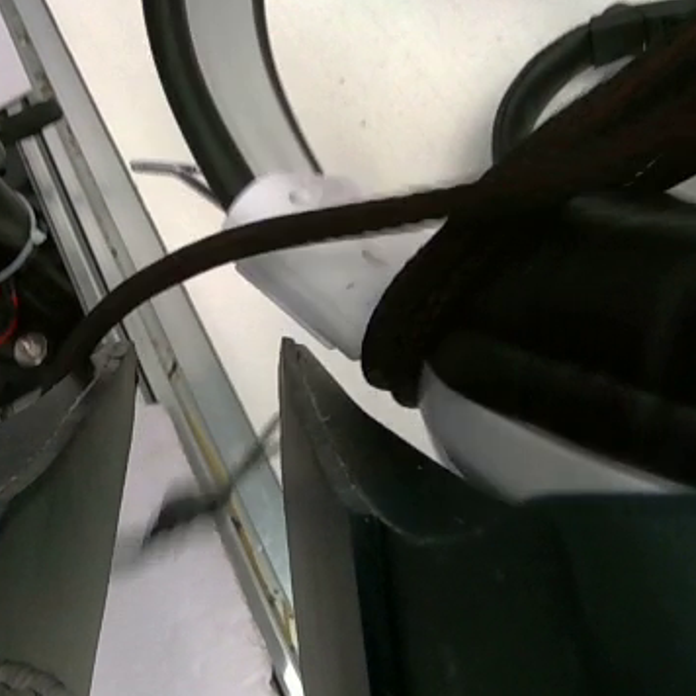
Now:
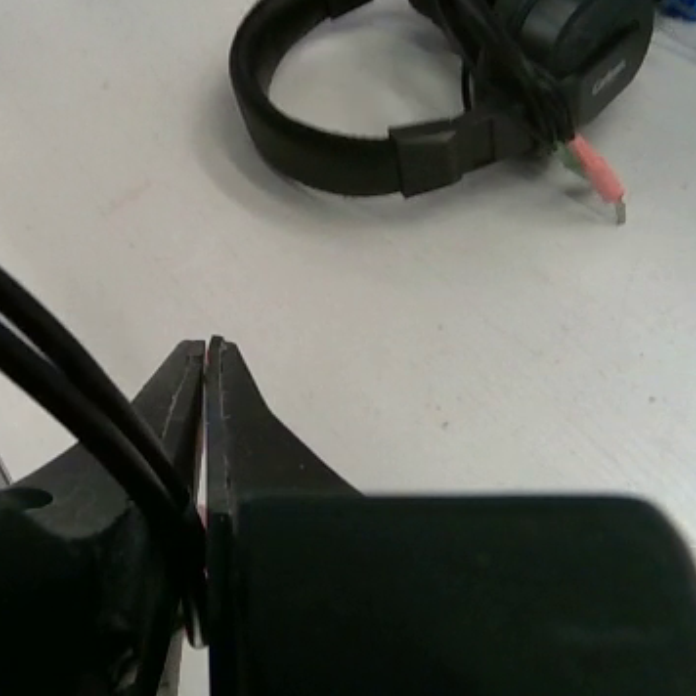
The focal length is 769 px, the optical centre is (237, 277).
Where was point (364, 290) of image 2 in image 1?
hidden
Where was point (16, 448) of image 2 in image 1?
hidden
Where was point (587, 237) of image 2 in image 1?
out of view
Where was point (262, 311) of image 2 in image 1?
hidden
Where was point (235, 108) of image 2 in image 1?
[489, 163]
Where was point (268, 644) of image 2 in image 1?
on the gripper
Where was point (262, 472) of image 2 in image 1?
on the gripper
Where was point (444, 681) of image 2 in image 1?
on the gripper
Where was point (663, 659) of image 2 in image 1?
on the gripper
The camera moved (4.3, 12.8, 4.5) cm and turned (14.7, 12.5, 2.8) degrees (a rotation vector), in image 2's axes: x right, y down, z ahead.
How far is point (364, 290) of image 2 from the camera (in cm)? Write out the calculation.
In image 1: hidden, so can't triangulate
Depth ≈ 30.7 cm
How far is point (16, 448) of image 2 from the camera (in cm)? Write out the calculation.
In image 1: hidden, so can't triangulate
Depth ≈ 27.8 cm
